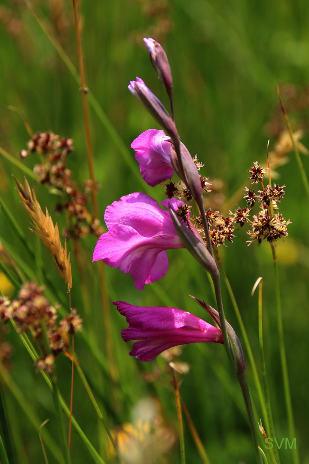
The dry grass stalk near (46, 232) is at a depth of 0.236 m.
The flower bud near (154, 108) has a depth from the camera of 0.211 m.
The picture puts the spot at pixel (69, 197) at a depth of 0.348 m.
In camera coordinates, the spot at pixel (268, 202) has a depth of 0.239 m.
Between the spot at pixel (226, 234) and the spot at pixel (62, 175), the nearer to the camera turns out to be the spot at pixel (226, 234).
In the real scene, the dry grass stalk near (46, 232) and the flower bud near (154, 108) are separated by 0.064 m, point to point.
